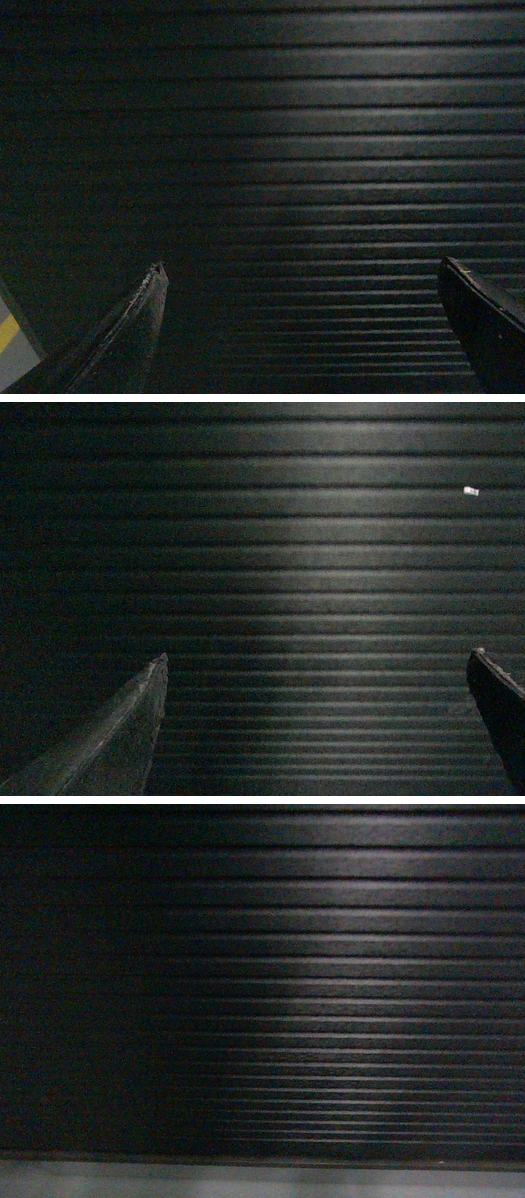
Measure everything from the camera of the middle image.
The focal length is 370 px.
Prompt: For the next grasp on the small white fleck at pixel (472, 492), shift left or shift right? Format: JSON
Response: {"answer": "right"}

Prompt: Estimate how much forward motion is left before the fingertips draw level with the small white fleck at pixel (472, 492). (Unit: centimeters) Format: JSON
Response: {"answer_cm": 19.8}

